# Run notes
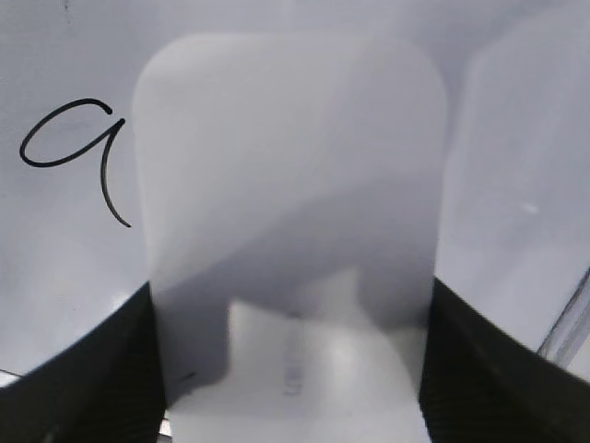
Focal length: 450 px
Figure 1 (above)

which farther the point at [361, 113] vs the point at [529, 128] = point at [529, 128]
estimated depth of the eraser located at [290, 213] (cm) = 9.0
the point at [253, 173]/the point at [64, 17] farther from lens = point at [64, 17]
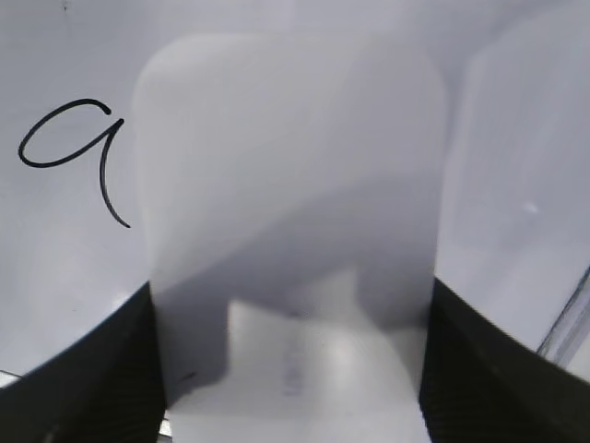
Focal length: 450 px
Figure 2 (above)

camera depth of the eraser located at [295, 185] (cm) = 8.8
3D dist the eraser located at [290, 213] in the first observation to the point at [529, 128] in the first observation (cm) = 17.0
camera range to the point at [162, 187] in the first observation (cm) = 8.8
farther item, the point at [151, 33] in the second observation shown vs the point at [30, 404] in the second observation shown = point at [151, 33] in the second observation shown
